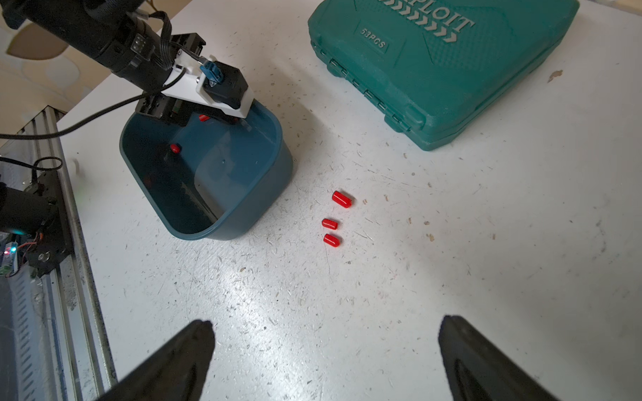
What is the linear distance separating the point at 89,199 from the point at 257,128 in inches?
12.70

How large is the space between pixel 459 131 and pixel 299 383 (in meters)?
0.29

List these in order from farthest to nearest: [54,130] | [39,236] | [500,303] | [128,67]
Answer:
[54,130] → [39,236] → [128,67] → [500,303]

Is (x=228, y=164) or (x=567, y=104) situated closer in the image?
(x=567, y=104)

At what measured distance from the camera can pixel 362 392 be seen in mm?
219

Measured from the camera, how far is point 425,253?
24.1 cm

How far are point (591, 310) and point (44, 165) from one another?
822 mm

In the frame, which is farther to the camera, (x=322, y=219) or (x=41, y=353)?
(x=41, y=353)

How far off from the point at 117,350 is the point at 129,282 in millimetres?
76

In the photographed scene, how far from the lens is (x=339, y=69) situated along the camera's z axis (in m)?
0.31

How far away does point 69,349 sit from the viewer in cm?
31.8

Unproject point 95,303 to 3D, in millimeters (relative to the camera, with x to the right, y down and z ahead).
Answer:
(-317, 135, 334)

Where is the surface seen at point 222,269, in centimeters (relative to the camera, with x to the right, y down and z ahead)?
(-12.2, 7.9, 29.6)

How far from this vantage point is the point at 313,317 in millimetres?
250

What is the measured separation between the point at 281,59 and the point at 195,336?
15.52 inches

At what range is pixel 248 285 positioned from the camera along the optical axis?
0.28 m

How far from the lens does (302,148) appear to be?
1.052 feet

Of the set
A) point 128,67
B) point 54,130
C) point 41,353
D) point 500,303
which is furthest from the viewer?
point 54,130

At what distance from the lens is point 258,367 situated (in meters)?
0.25

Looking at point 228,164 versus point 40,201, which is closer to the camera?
point 228,164

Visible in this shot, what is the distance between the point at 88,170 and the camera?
1.402 feet

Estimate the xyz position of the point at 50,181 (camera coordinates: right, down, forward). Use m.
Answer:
(-0.494, -0.033, 0.432)

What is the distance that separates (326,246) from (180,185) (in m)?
0.24
